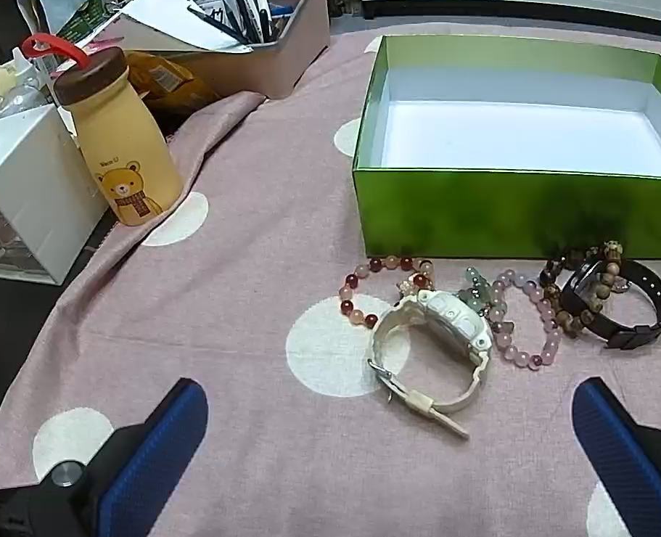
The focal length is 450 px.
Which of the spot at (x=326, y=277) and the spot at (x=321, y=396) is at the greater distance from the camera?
The spot at (x=326, y=277) sits farther back.
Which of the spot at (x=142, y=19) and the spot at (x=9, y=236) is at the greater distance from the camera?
The spot at (x=142, y=19) sits farther back.
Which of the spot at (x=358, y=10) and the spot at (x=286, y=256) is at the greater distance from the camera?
The spot at (x=358, y=10) sits farther back.
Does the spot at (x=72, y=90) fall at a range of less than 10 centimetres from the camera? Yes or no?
No.
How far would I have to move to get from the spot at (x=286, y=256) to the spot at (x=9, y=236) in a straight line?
23.5 centimetres or so.
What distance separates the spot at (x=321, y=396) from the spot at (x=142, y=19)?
Somewhere around 46.7 centimetres.
